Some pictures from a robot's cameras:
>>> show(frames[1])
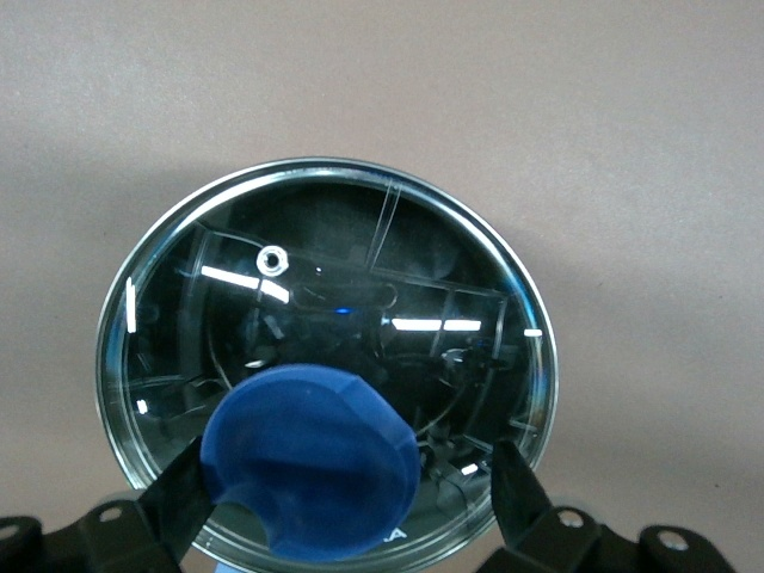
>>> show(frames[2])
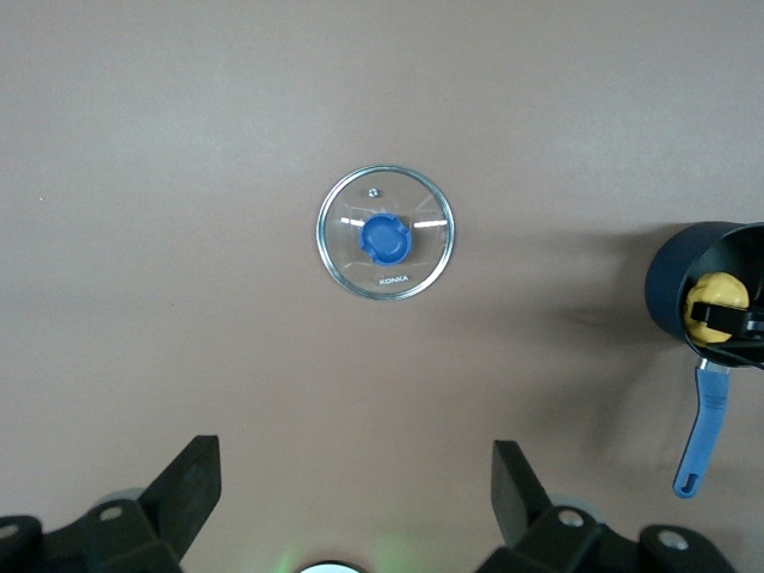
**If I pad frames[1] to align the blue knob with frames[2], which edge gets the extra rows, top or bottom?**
bottom

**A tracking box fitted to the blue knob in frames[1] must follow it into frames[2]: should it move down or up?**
up

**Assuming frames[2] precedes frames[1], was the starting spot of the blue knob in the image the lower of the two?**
no

